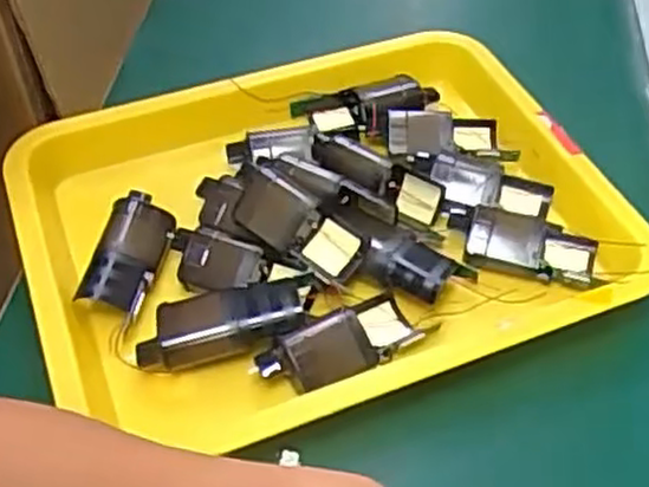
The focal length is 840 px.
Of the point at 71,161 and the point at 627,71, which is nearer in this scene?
the point at 71,161

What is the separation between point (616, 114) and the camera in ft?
2.441

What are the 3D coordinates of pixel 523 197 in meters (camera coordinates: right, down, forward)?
(0.127, -0.029, 0.538)

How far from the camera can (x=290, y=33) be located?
765 mm

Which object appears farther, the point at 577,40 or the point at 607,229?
the point at 577,40

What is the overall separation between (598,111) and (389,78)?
0.267 metres

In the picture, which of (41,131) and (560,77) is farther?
(560,77)

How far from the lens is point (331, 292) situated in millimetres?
467

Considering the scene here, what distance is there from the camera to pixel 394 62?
1.946 feet

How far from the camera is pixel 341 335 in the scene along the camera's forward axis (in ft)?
1.444

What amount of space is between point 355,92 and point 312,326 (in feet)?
0.685

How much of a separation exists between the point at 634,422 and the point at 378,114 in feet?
0.851

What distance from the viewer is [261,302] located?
1.473 feet

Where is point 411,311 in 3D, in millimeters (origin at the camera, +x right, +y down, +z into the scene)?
(49, 38, 471)

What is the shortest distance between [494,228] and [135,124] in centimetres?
24.4

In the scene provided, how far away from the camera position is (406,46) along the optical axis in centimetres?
60.1

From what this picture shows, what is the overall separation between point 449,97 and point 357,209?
0.442ft

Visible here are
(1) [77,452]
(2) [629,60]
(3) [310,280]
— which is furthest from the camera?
(2) [629,60]

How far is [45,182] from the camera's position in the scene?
54.7 cm

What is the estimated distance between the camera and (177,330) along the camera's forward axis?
44.3 cm

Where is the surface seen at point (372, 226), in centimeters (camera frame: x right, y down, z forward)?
(2.9, -1.0, 49.5)

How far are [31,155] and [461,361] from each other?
0.984 ft

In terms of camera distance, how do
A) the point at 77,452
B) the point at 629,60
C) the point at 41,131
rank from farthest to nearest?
1. the point at 629,60
2. the point at 41,131
3. the point at 77,452
